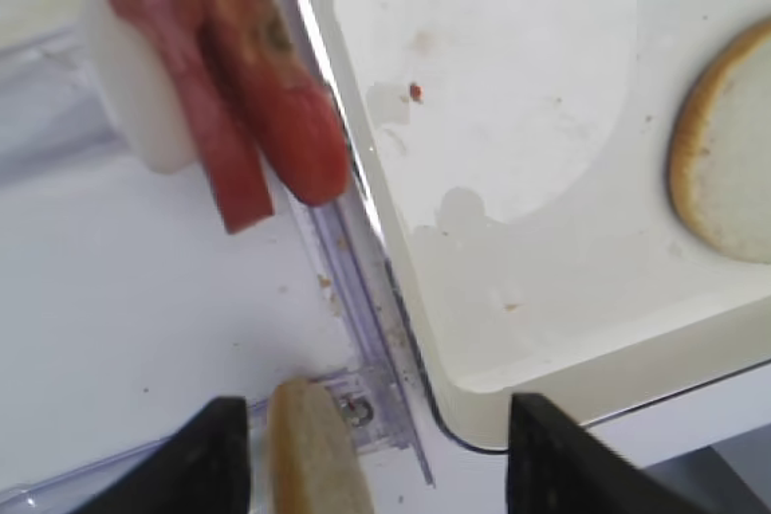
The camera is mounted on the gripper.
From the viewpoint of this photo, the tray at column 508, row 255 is 9.3in away.
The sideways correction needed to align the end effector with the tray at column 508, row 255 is 1.9in to the right.
